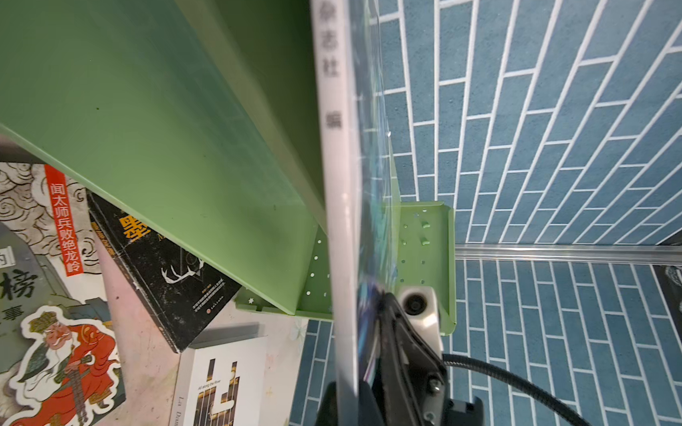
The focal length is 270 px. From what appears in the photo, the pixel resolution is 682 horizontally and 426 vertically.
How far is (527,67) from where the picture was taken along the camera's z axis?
35.9 centimetres

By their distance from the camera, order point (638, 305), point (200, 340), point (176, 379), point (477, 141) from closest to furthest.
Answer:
point (176, 379) < point (200, 340) < point (477, 141) < point (638, 305)

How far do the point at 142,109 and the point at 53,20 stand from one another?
5.6 centimetres

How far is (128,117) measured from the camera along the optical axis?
0.202 metres

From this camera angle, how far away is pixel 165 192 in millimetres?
225

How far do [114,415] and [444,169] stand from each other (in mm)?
594

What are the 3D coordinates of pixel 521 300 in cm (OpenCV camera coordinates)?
(46.2, 21.0, 66.1)

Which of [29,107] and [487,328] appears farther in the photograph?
[487,328]

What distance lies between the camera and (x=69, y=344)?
0.241 m

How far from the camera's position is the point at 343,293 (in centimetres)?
5.9

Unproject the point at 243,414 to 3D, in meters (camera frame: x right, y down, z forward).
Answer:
(-0.168, 0.324, 0.438)

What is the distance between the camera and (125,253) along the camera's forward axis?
0.297 meters

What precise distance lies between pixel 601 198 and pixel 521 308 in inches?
11.41

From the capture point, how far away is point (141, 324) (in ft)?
1.050

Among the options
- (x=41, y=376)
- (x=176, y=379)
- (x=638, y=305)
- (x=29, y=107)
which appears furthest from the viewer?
(x=638, y=305)

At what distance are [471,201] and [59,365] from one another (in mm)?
674

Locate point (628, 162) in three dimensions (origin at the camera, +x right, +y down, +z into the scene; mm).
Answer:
(473, -77, 441)

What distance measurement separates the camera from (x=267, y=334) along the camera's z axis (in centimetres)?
55.5

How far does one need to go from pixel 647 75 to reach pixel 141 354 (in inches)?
27.36

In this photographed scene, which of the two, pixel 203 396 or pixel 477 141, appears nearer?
pixel 203 396

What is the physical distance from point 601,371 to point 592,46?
610 mm

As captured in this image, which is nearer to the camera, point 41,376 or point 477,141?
point 41,376

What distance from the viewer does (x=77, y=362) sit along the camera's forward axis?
0.244m
